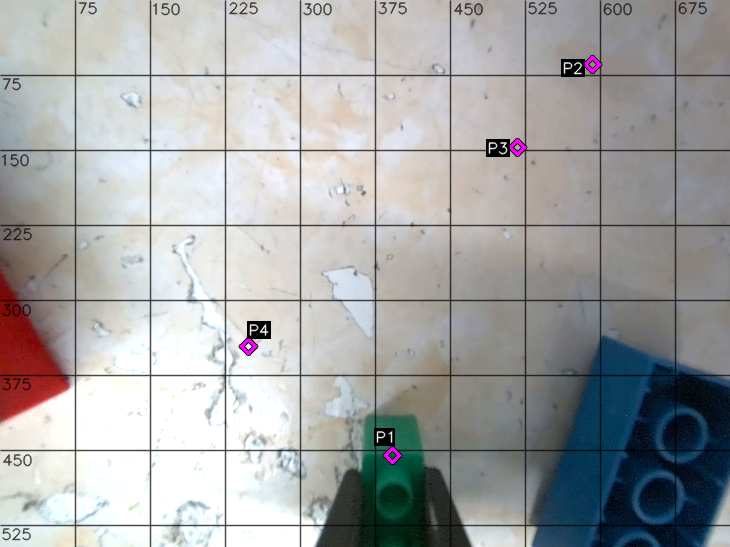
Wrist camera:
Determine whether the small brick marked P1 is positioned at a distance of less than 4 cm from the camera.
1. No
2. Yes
1. No
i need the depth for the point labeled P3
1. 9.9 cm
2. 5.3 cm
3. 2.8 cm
1. 9.9 cm
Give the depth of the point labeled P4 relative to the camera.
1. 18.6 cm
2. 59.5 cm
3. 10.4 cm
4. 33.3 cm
3. 10.4 cm
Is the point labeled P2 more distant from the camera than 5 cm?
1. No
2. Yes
2. Yes
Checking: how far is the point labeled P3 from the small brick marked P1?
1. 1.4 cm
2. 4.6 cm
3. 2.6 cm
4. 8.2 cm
4. 8.2 cm
